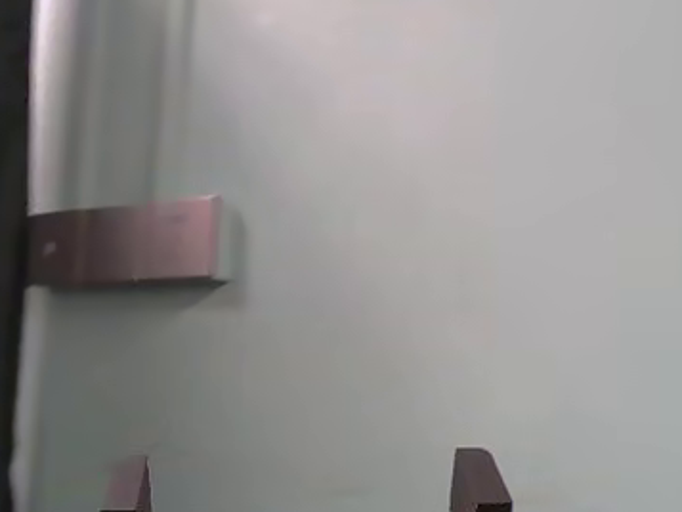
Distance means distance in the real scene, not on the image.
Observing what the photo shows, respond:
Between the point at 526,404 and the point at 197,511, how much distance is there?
0.341 meters

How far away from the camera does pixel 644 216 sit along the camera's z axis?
651 millimetres

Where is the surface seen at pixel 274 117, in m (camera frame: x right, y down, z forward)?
(-0.071, -0.148, 0.792)

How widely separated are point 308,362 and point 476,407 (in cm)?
16.3

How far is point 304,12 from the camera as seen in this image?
2.601ft

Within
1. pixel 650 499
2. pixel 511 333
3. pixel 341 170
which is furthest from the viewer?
pixel 341 170

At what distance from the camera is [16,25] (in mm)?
911

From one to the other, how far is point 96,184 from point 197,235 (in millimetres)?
196

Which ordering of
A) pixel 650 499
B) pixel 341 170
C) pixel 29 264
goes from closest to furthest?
pixel 650 499
pixel 341 170
pixel 29 264

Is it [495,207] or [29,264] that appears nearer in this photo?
[495,207]

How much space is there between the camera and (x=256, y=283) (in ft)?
2.538

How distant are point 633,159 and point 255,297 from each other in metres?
0.372

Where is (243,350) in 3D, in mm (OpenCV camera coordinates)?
(-100, 96, 769)

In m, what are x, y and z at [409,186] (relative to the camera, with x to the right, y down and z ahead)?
(0.064, -0.067, 0.727)

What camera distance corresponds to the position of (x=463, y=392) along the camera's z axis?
68.6 centimetres

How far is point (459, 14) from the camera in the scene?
730 mm

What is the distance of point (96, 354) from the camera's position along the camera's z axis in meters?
0.837

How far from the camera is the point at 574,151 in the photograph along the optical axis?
67.7 cm

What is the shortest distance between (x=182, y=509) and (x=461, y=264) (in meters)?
0.374

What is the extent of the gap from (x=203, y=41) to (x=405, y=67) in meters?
0.248

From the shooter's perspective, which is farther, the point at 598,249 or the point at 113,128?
the point at 113,128

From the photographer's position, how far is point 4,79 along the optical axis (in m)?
0.895

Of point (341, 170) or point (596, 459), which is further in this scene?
point (341, 170)
